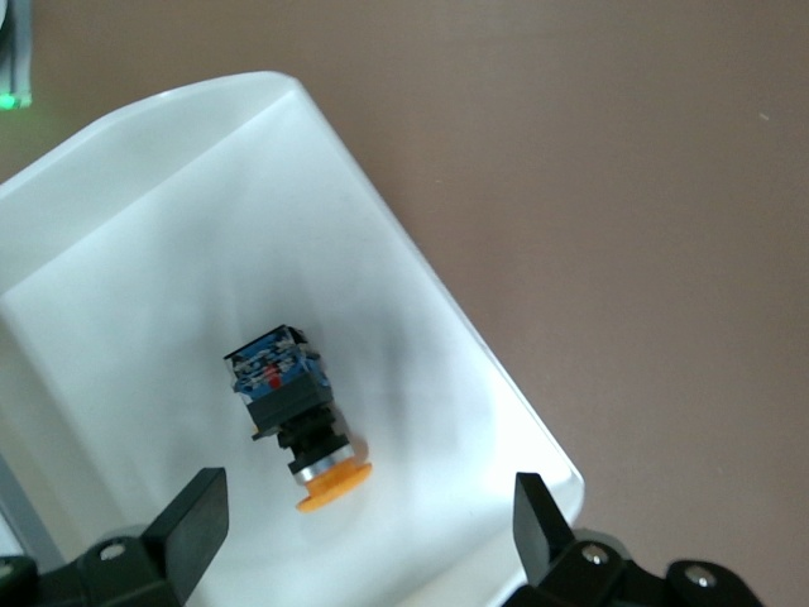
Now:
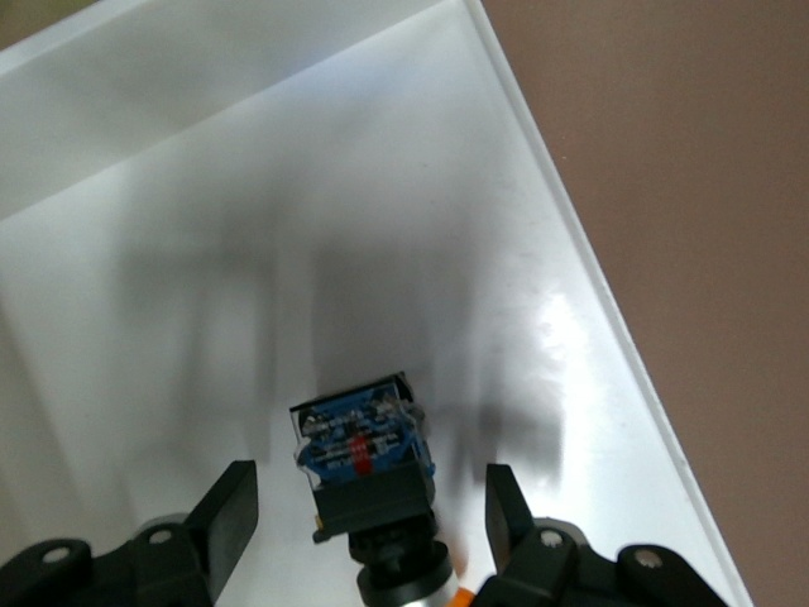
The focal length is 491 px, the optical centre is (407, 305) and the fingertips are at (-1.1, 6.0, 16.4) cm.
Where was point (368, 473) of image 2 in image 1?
[278, 386]
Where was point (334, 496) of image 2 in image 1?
[259, 405]
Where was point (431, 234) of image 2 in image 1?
[303, 238]
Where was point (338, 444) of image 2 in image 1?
[257, 372]
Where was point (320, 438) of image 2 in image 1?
[245, 371]
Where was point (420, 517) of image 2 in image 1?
[316, 407]
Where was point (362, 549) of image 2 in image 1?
[284, 437]
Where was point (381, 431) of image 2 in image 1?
[282, 358]
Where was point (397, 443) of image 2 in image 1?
[293, 363]
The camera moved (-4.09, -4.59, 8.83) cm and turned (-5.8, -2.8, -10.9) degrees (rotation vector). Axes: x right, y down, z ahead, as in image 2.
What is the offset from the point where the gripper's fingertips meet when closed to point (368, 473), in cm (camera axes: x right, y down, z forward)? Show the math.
Match in image 1: (278, 386)
Lens distortion: small
Without the rotation = (278, 386) rotated by (5.8, 2.8, 10.9) degrees = (296, 312)
Parallax in y = 312 - 473 = -161 px
Pixels from centre = 312 - 305 = 7 px
Depth = (focal length * move down - pixels from centre * move ahead) / parallax = (491 * (-4.59) - 7 * 8.83) / (-161) = (-2253.69 - 61.81) / (-161) = -2315.5 / (-161) = 14.4 cm
Right of the camera = (x - centre x) * depth / focal length = (368 - 407) * 14.4 / 491 = -1.1 cm
Down from the camera = (y - centre y) * depth / focal length = (473 - 305) * 14.4 / 491 = 4.9 cm
Offset = (right, down, depth) - fingertips = (-1.1, 4.9, 14.4) - (-1.1, 6.0, 16.4) = (0.0, -1.1, -2.0) cm
Would the fingertips close on that exact spot? maybe
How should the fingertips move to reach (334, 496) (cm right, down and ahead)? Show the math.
Match in image 1: (259, 405)
Lens distortion: small
Without the rotation = (259, 405) rotated by (5.8, 2.8, 10.9) degrees = (275, 327)
Parallax in y = 327 - 496 = -169 px
Pixels from centre = 327 - 305 = 22 px
Depth = (focal length * move down - pixels from centre * move ahead) / parallax = (491 * (-4.59) - 22 * 8.83) / (-169) = (-2253.69 - 194.26) / (-169) = -2447.95 / (-169) = 14.5 cm
Right of the camera = (x - centre x) * depth / focal length = (334 - 407) * 14.5 / 491 = -2.2 cm
Down from the camera = (y - centre y) * depth / focal length = (496 - 305) * 14.5 / 491 = 5.6 cm
Offset = (right, down, depth) - fingertips = (-2.2, 5.6, 14.5) - (-1.1, 6.0, 16.4) = (-1.1, -0.4, -1.9) cm
Would the fingertips close on that exact spot? yes
